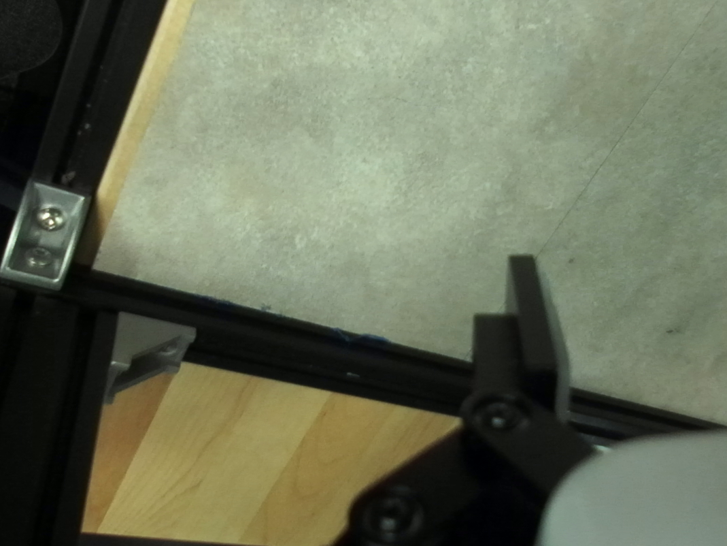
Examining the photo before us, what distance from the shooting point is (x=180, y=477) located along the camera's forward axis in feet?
1.223

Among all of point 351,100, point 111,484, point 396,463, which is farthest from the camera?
point 396,463

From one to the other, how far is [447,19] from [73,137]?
0.133 m

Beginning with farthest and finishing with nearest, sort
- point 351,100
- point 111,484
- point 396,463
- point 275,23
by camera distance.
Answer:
1. point 396,463
2. point 111,484
3. point 351,100
4. point 275,23

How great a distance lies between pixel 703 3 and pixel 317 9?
0.145 m

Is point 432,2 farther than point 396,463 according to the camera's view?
No

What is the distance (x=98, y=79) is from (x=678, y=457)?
8.78 inches

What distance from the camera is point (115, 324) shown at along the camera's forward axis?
0.268 m

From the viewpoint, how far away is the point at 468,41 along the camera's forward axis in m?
0.254

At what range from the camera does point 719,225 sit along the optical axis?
1.078 ft

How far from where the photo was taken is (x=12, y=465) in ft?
0.681

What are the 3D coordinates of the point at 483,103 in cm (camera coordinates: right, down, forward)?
(4.6, -6.4, 27.0)

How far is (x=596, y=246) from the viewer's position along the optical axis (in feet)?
1.058

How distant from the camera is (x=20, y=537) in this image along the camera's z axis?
19.1 centimetres

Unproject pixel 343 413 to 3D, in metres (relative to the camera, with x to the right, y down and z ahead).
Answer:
(-0.009, 0.071, 0.369)

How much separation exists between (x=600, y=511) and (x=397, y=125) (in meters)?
0.213

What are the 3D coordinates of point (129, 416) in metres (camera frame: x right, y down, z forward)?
(-0.105, 0.065, 0.343)

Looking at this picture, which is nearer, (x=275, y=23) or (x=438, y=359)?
(x=275, y=23)

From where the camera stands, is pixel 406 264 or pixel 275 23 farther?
pixel 406 264

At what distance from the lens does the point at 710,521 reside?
2.67 inches

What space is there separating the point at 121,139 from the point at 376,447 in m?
0.212

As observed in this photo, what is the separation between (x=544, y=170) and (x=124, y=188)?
161 mm

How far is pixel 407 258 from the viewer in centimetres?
30.7
